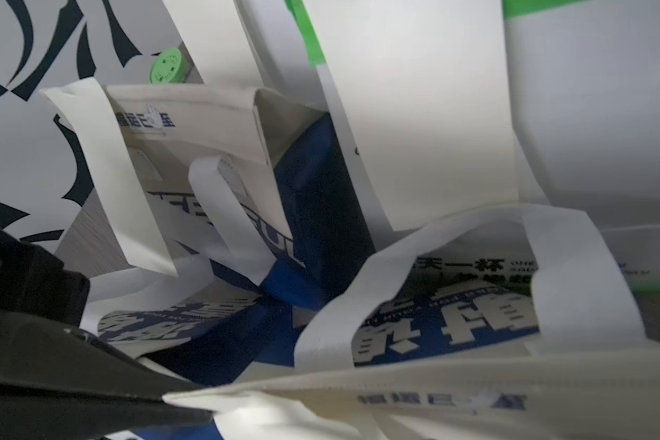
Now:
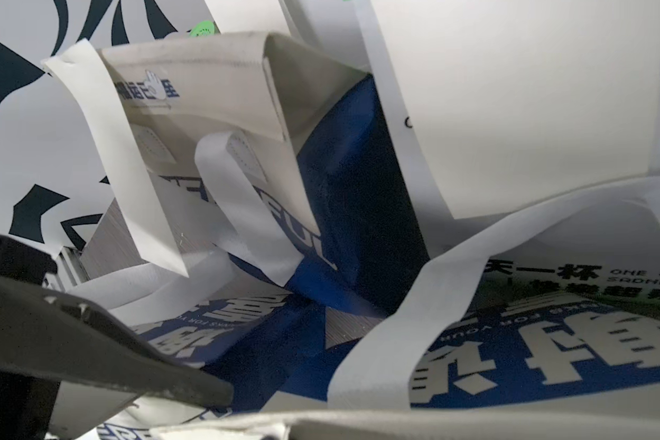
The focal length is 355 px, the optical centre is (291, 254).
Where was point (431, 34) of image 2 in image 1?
[371, 93]
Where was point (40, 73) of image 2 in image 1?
[2, 91]
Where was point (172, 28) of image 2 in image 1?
[137, 52]
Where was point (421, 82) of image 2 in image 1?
[366, 124]
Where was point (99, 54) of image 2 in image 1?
[103, 89]
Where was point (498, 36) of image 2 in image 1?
[414, 98]
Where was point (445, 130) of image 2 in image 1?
[384, 158]
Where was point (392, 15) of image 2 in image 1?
[345, 78]
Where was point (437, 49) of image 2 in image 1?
[376, 103]
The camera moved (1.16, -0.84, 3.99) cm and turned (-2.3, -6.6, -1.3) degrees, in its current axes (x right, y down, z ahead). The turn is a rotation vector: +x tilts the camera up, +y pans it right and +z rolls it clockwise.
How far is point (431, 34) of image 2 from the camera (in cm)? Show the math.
In image 1: (371, 93)
Lens distortion: small, but non-square pixels can throw off triangulation
Depth ~ 11.1 cm
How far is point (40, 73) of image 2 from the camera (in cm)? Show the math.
In image 1: (2, 91)
Lens distortion: small, but non-square pixels can throw off triangulation
Depth ~ 55.4 cm
